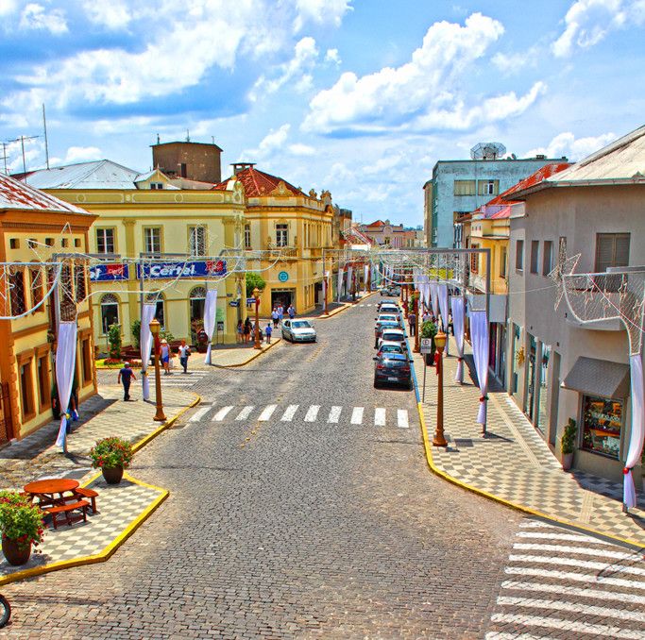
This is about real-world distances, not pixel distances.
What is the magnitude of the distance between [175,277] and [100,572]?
31.4 meters

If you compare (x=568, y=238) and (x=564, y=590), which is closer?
(x=564, y=590)

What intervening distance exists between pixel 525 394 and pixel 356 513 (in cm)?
1182

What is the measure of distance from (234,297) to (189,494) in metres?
29.1

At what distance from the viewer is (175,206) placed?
141 ft

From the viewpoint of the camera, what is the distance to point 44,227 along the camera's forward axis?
24156 millimetres

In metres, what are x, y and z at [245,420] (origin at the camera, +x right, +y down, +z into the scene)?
(-2.84, 3.69, 25.06)

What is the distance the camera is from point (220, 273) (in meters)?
43.5

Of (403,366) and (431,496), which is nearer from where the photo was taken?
(431,496)

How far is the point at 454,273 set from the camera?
150 ft

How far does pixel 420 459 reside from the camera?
806 inches

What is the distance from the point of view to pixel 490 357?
1393 inches

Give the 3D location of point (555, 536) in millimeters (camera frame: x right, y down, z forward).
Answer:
(4968, 4616, 14531)

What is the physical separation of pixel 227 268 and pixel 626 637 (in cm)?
3603

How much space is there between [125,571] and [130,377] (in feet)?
54.8

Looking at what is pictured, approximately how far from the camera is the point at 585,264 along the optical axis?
18297 mm

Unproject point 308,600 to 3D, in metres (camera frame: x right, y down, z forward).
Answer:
(-0.24, 4.77, 11.59)

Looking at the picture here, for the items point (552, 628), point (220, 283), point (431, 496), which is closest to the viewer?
point (552, 628)

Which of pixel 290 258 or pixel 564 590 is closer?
pixel 564 590

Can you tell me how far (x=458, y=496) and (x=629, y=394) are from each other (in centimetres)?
501

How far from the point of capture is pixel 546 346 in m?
21.8

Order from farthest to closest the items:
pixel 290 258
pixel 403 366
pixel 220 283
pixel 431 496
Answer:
1. pixel 290 258
2. pixel 220 283
3. pixel 403 366
4. pixel 431 496

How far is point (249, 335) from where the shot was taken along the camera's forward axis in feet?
154
